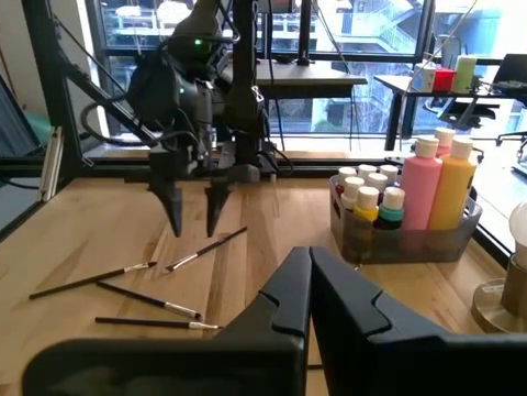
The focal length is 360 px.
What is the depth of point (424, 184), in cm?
47.6
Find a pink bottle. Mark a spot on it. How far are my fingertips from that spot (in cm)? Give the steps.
Where the fingertips would meet: pixel (314, 258), depth ~ 10.9 cm
Pink bottle: pixel (423, 165), depth ~ 47.3 cm
Forward = object depth - fingertip depth = 47.3 - 10.9 = 36.4 cm
Right of the fingertips ~ 17.9 cm
Down from the fingertips ~ -6.1 cm
Straight-line distance = sqrt(forward**2 + right**2 + down**2) = sqrt(36.4**2 + 17.9**2 + (-6.1)**2) = 41.0 cm
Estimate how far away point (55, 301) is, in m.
0.41
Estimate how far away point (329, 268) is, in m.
0.09
